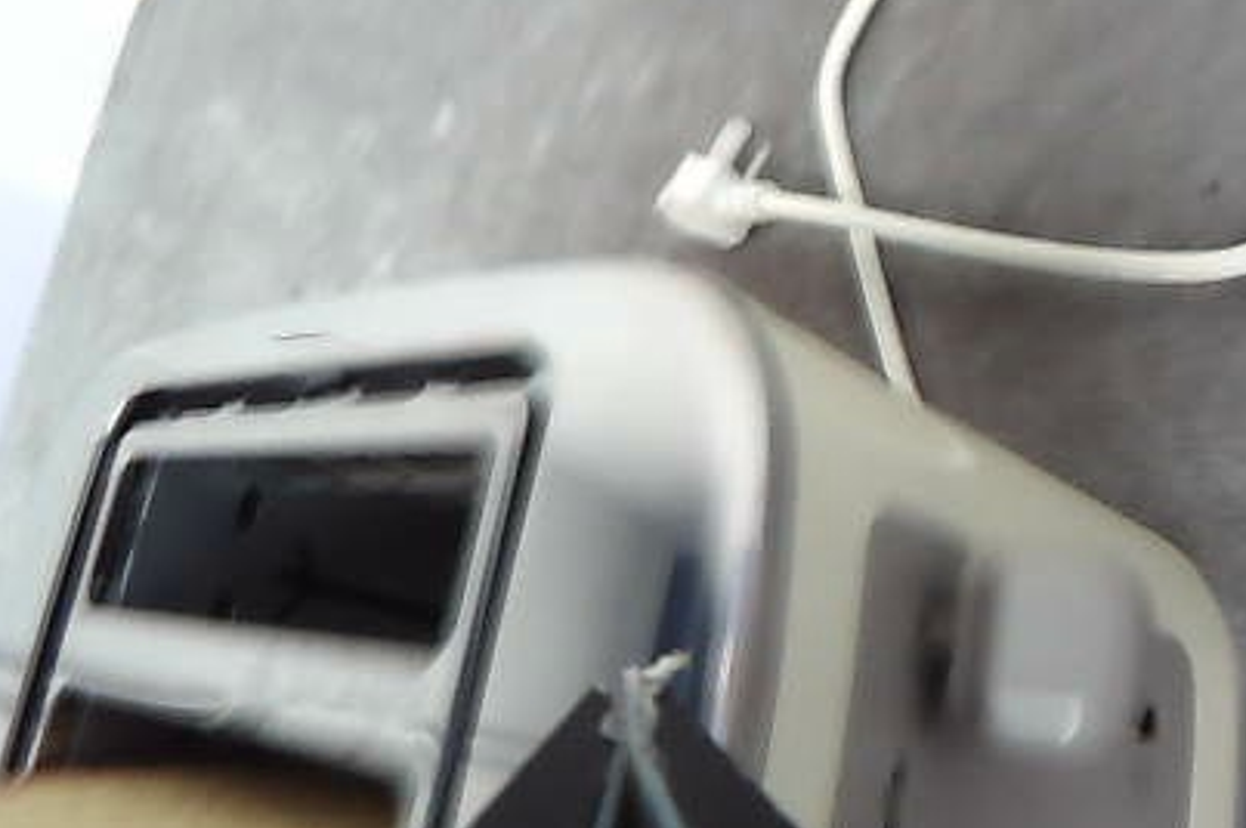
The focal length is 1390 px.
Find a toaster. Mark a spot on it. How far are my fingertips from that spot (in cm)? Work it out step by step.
Where the fingertips would meet: pixel (651, 715), depth ~ 13.4 cm
Toaster: pixel (1015, 730), depth ~ 20.0 cm
Forward = object depth - fingertip depth = 20.0 - 13.4 = 6.6 cm
Right of the fingertips ~ 5.2 cm
Down from the fingertips ~ 1.5 cm
Straight-line distance = sqrt(forward**2 + right**2 + down**2) = sqrt(6.6**2 + 5.2**2 + 1.5**2) = 8.5 cm
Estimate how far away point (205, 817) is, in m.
0.250
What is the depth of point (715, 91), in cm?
51.1
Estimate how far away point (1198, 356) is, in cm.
34.5
